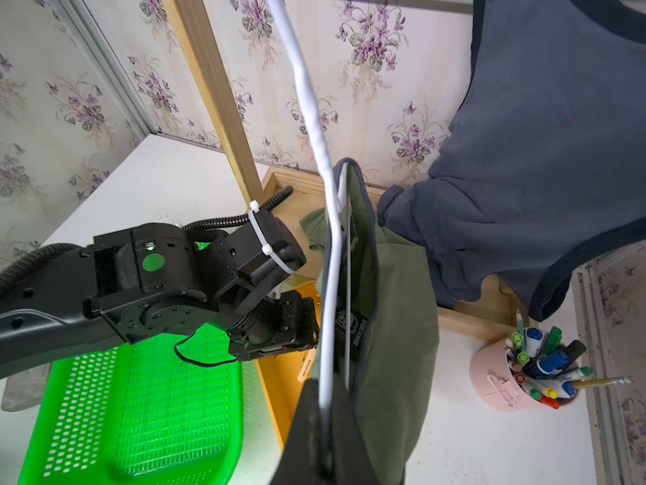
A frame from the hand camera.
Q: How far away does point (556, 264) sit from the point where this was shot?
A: I'd say 31 centimetres.
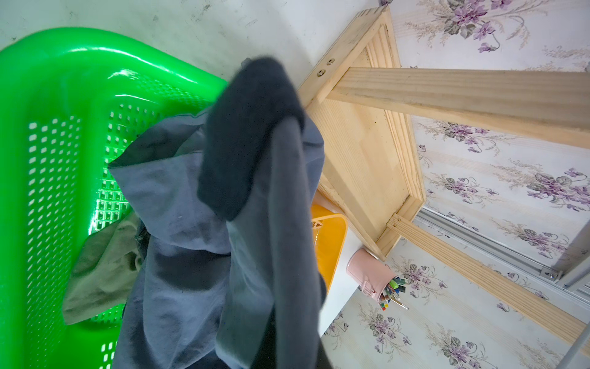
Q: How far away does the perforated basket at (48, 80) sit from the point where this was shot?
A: I'd say 12 centimetres.
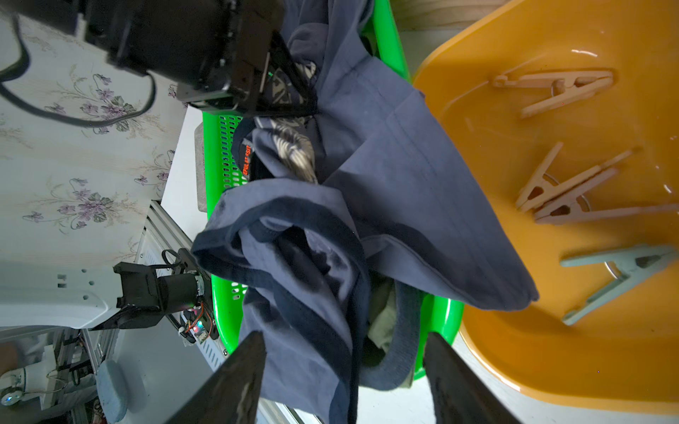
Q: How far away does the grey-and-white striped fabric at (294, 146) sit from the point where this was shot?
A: I'd say 18 centimetres.
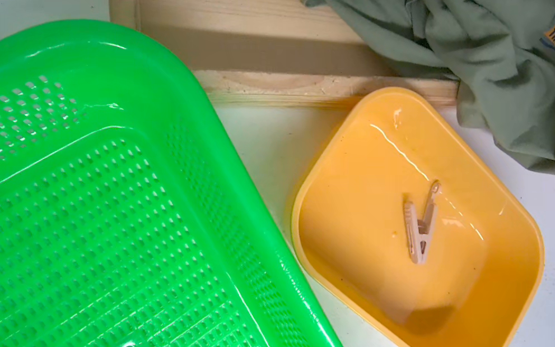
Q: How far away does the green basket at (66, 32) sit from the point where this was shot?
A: I'd say 21 centimetres.
